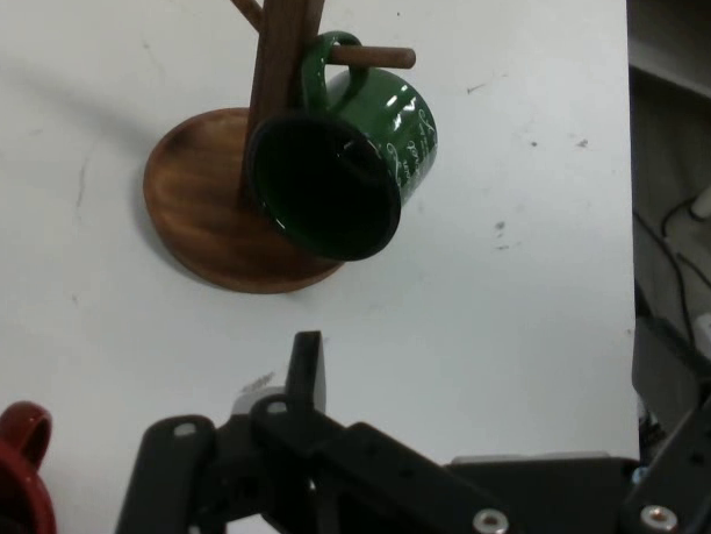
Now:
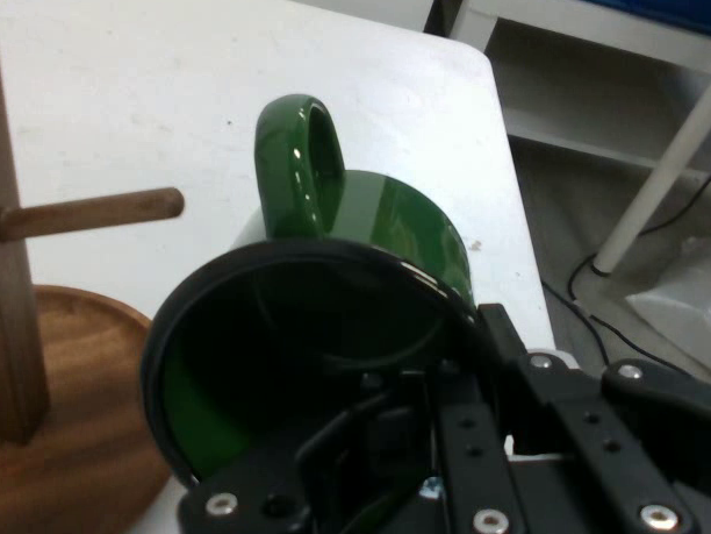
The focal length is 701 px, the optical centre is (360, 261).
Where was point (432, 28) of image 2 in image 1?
out of view
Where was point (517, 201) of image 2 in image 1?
[626, 115]
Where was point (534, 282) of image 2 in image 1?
[626, 180]
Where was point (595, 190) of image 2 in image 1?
[710, 137]
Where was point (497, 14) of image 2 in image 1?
out of view
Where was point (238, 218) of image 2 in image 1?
hidden
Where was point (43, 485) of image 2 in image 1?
[265, 237]
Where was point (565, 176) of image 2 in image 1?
[683, 119]
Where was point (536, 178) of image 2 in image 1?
[653, 117]
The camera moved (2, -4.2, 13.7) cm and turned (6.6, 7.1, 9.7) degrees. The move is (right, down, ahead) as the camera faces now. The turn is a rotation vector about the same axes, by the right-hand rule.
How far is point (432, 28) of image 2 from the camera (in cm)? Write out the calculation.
Same point in image 1: out of view, so can't triangulate
Depth by eye ≈ 140.8 cm
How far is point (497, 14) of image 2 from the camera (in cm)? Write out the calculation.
Same point in image 1: out of view, so can't triangulate
Depth by eye ≈ 108.5 cm
